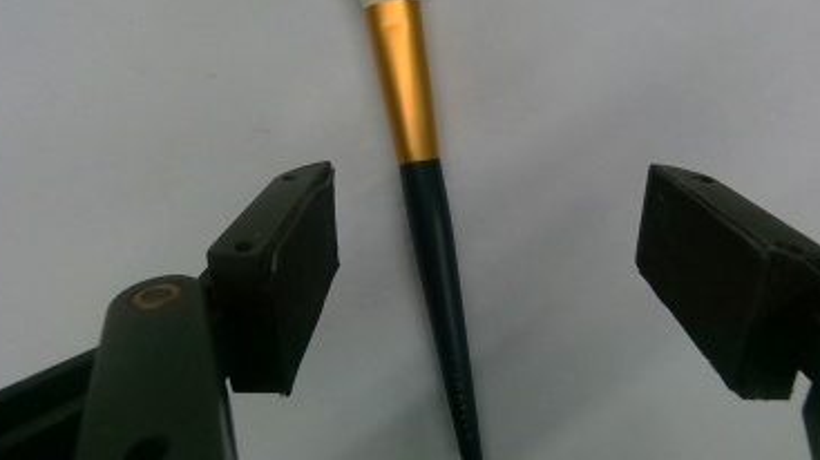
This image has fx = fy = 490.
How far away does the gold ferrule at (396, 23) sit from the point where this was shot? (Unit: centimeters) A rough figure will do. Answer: 14
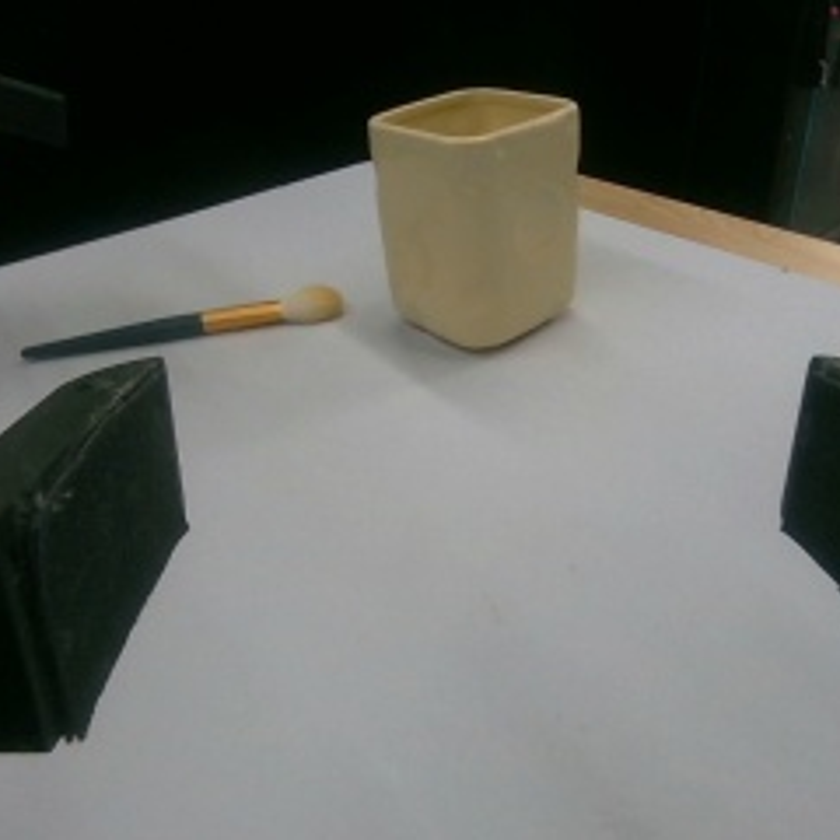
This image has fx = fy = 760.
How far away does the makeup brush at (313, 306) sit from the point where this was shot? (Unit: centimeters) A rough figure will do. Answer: 44
